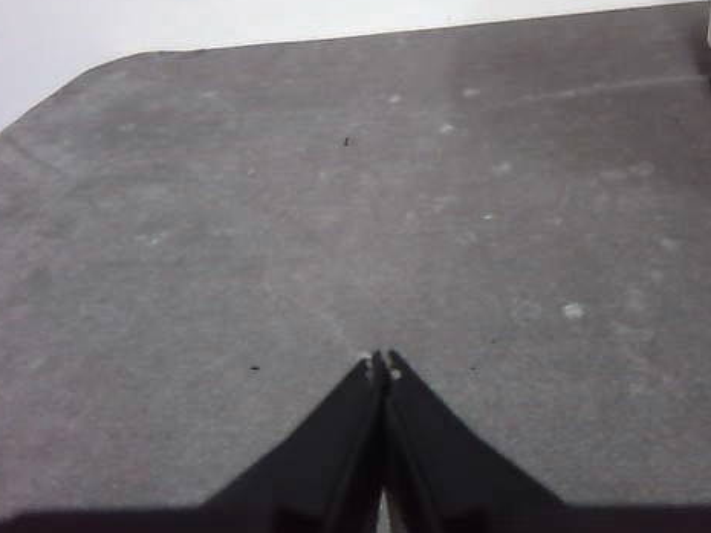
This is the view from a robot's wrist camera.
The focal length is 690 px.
<question>As seen in the photo, which lies farther from the camera: the surface at (461, 69) or the surface at (372, 452)?</question>
<answer>The surface at (461, 69)</answer>
<question>Camera-to-surface at (516, 187) range? (in centimetres)</question>
<answer>Roughly 43.5 cm</answer>
<question>the surface at (308, 110) or the surface at (358, 164) nearer to camera</question>
<answer>The surface at (358, 164)</answer>
<question>distance camera the surface at (465, 32)
(in centimetres)</question>
<answer>Roughly 71.4 cm</answer>
<question>Range to the surface at (234, 239)? (in centimetres)</question>
<answer>Roughly 43.6 cm</answer>
<question>Estimate, in the real 3D scene, the distance from the surface at (461, 69) to the surface at (308, 110). (in centimetres)</question>
<answer>Roughly 14.7 cm</answer>
